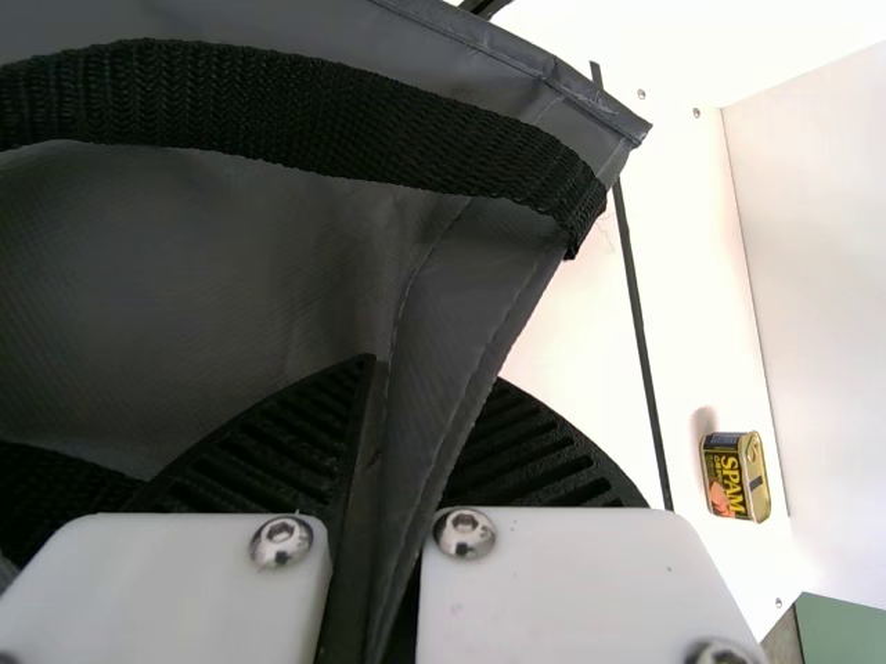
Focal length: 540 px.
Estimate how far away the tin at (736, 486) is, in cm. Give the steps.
Real span ≈ 9.6 cm
Opposite edges: (729, 431), (741, 519)
Apparent span = √((741 - 729)² + (519 - 431)²) = 89 px
Distance = focal length × real span / apparent span = 540 × 9.6 / 89 = 58.2 cm
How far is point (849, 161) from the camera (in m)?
0.65
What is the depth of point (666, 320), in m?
0.61
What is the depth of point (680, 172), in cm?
66.4
